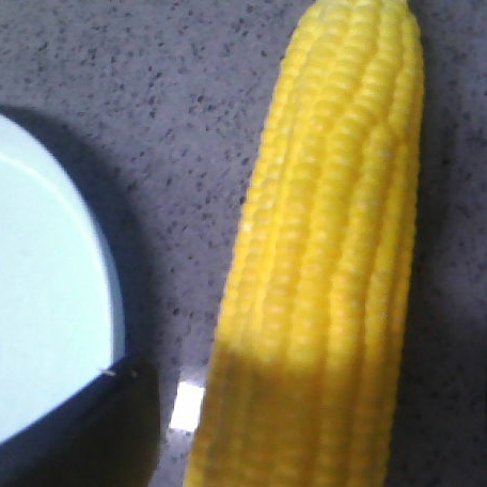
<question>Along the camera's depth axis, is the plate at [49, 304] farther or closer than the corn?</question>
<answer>farther</answer>
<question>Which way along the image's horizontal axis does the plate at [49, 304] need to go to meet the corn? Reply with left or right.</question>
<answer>right</answer>
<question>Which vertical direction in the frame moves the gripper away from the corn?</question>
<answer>up</answer>
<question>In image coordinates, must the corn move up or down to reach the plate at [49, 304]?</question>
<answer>up</answer>
